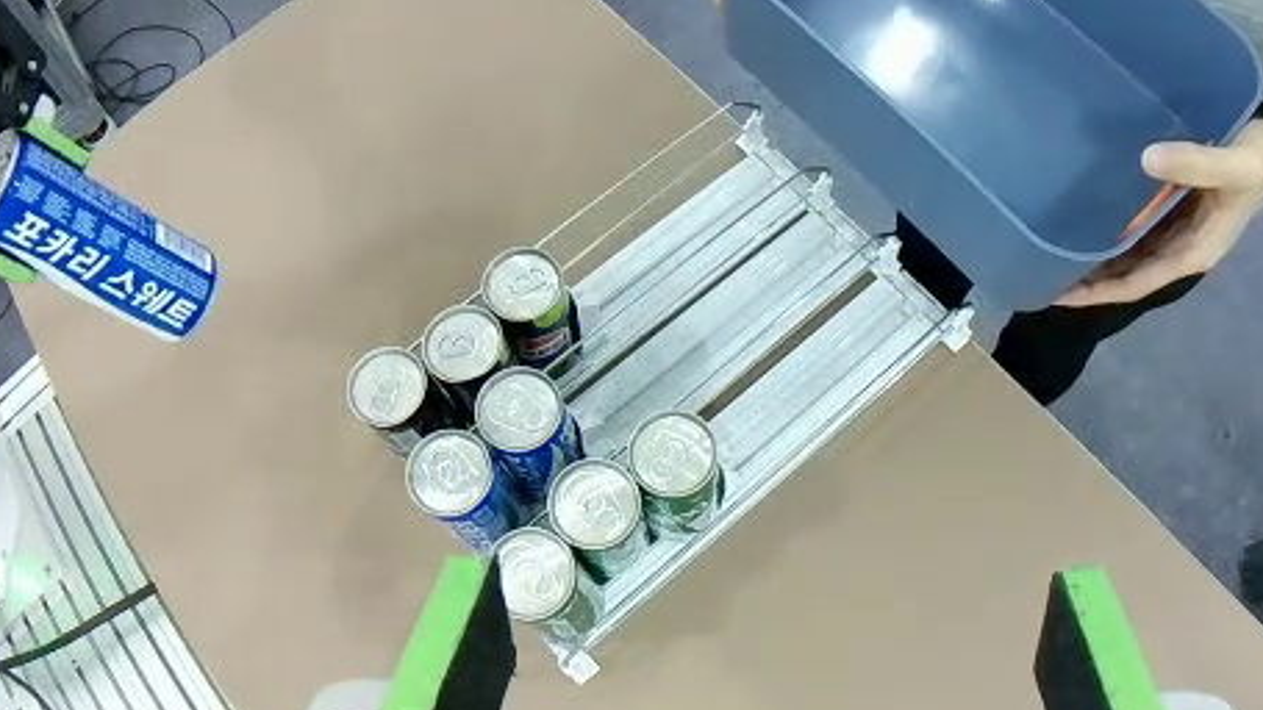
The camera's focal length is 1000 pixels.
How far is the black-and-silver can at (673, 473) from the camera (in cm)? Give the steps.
Actual size ≈ 4.8 cm
Edges: (636, 481), (720, 463)
Size in the image = sqrt((720 - 636)^2 + (481 - 463)^2) = 86 px
Distance from the camera = focal length * actual size / size in the image = 1000 * 4.8 / 86 = 55.8 cm
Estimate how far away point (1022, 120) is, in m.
0.580
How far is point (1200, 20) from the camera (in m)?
0.513
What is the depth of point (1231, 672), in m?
0.646
